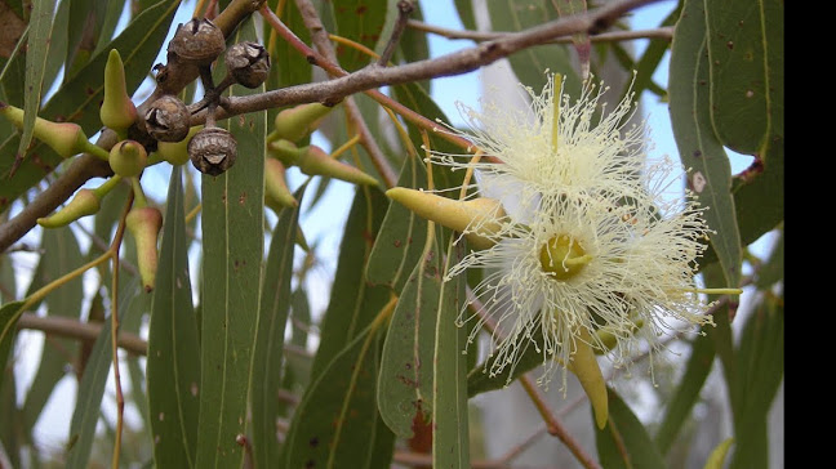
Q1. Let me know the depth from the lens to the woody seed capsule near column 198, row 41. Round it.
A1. Depth: 9 in.

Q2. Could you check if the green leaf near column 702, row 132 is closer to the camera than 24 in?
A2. yes

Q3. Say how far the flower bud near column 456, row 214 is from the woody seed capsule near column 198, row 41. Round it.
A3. About 2 in.

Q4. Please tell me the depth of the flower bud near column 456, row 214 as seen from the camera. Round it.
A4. Looks like 9 in.

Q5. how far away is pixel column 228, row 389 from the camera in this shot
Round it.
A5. I'd estimate 10 in.

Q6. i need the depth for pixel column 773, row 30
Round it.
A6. 10 in, roughly.

